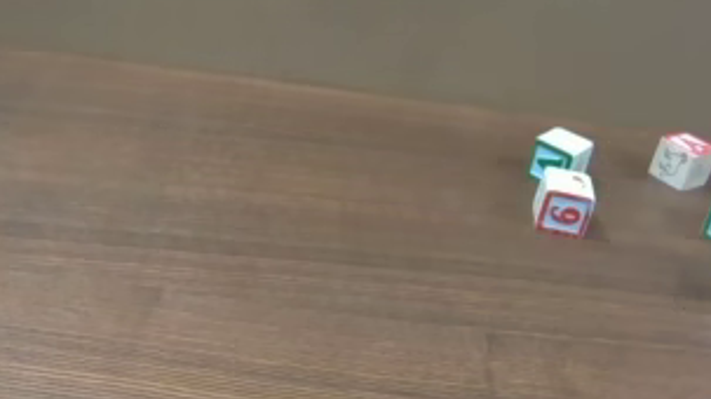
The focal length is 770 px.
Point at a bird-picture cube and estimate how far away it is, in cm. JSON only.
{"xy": [561, 195], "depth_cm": 46.1}
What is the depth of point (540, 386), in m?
0.351
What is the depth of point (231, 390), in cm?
32.8
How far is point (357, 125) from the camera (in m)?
0.569
